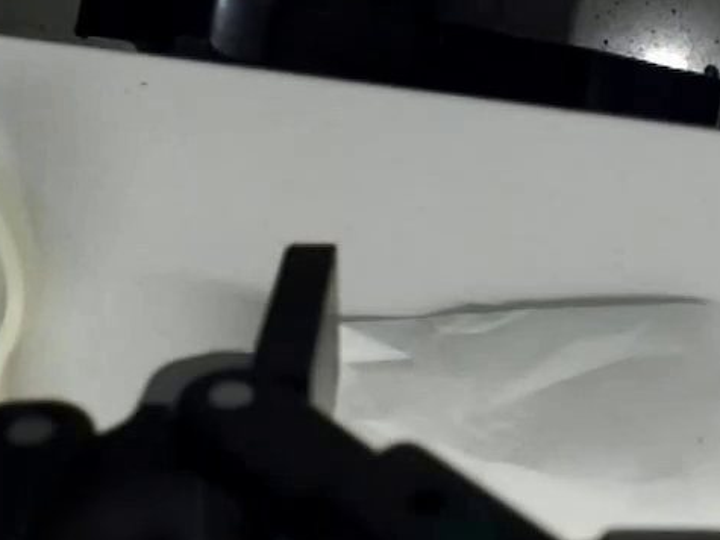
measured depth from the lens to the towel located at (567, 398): 255 millimetres
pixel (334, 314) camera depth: 150 millimetres
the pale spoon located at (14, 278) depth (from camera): 250 millimetres
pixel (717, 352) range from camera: 253 millimetres
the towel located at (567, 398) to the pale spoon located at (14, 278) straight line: 126 millimetres
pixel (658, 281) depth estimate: 255 millimetres
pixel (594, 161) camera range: 257 millimetres
